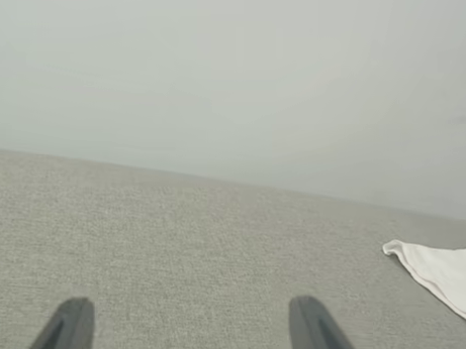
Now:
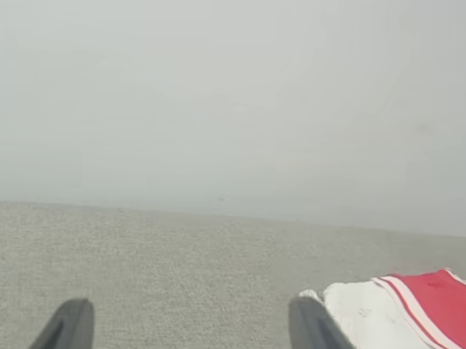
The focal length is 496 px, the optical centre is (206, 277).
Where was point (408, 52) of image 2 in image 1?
[454, 40]
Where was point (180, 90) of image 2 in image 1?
[225, 65]
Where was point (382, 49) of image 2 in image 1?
[427, 35]
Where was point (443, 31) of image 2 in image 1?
out of view
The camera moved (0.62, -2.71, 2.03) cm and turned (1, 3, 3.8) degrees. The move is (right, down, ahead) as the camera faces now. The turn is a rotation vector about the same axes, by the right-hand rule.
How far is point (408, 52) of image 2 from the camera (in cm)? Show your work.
Same point in image 1: (454, 40)
Lens distortion: too large to triangulate
Depth ≈ 63.8 cm
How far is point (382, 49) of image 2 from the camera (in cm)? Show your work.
Same point in image 1: (427, 35)
Lens distortion: too large to triangulate
Depth ≈ 62.7 cm
